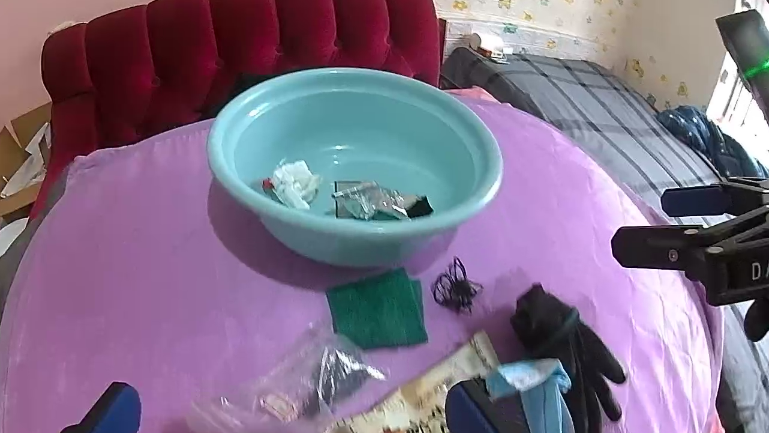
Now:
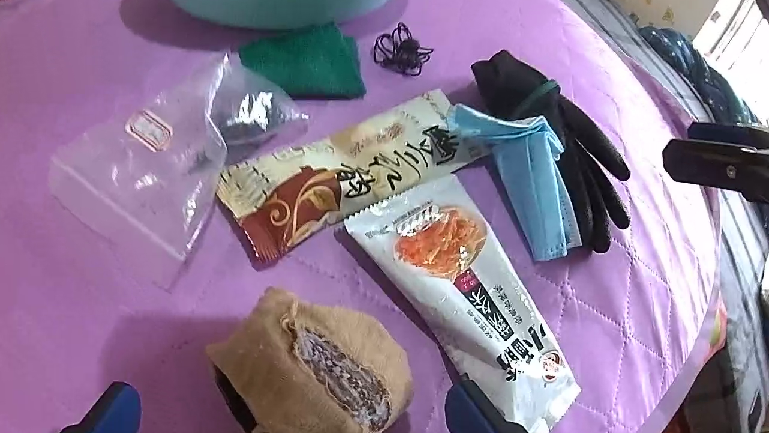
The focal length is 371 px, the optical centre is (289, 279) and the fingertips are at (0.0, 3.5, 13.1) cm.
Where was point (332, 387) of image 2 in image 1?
out of view
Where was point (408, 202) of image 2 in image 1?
out of view
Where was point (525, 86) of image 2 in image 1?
[550, 328]
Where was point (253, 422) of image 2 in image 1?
out of view
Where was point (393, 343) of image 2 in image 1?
out of view
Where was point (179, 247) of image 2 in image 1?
out of view
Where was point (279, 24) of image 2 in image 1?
[357, 264]
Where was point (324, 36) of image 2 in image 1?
[396, 286]
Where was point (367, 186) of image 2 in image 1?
out of view
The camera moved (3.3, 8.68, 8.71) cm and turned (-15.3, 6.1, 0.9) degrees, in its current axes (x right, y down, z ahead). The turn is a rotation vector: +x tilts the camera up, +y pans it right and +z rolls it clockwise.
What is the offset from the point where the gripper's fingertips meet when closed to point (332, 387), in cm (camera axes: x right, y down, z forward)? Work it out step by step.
Match in image 1: out of view, so can't triangulate
Estimated depth ≈ 11.6 cm
Right of the camera = (x − centre x) × depth / focal length = (332 − 289) × 11.6 / 371 = 1.3 cm
Down from the camera = (y − centre y) × depth / focal length = (387 − 279) × 11.6 / 371 = 3.4 cm
Offset = (right, down, depth) − fingertips = (1.3, 3.4, 11.6) − (0.0, 3.5, 13.1) = (1.3, -0.1, -1.5) cm
Between the fingers? yes
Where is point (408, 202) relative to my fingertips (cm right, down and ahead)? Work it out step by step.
Match in image 1: out of view, so can't triangulate
Estimated depth ≈ 17.2 cm
Right of the camera ≈ 5.9 cm
Down from the camera ≈ -3.7 cm
Offset = (right, down, depth) − fingertips = (5.9, -3.7, 17.2) − (0.0, 3.5, 13.1) = (5.9, -7.2, 4.1) cm
Between the fingers? no
